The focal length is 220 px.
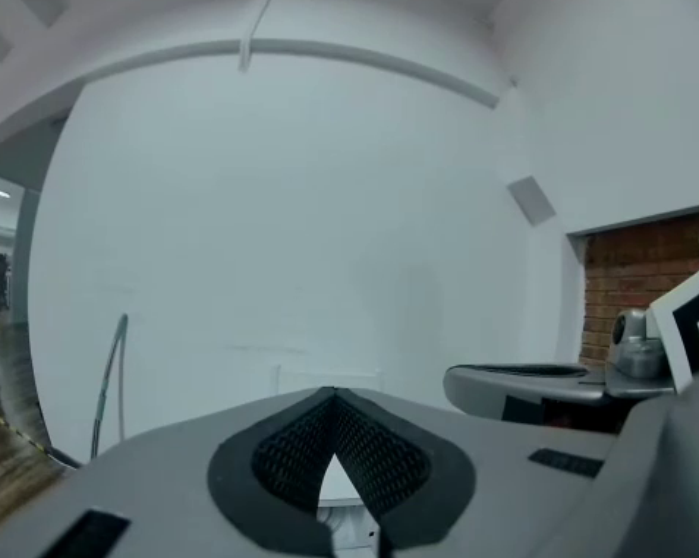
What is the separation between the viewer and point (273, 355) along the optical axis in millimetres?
644

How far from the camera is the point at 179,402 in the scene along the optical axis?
570 millimetres

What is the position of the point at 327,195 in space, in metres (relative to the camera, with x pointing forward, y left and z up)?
(0.699, 0.070, 0.276)

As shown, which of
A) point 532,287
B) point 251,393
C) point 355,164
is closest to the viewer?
point 251,393

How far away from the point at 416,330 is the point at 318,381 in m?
0.369

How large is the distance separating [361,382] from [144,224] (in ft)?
3.012

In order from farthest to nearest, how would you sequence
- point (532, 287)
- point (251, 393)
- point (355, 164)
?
point (532, 287), point (355, 164), point (251, 393)

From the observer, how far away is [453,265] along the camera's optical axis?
0.781 metres

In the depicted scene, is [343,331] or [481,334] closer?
[343,331]

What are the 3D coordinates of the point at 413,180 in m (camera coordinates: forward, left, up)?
(0.765, -0.240, 0.359)

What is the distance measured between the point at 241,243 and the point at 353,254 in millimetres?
361

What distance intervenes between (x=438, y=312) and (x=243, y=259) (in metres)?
0.680

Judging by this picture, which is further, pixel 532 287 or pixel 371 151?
pixel 532 287

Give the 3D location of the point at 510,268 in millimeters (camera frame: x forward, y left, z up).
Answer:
(846, -690, 44)

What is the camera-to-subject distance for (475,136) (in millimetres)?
847

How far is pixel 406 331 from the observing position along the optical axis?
731mm

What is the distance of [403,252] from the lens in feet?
2.434

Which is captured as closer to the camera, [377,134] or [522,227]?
[377,134]

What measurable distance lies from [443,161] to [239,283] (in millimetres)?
879

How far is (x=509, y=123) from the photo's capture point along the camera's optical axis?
2.663ft

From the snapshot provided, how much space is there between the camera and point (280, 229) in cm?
66.5

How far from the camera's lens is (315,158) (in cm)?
69.6

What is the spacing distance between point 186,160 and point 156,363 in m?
0.718
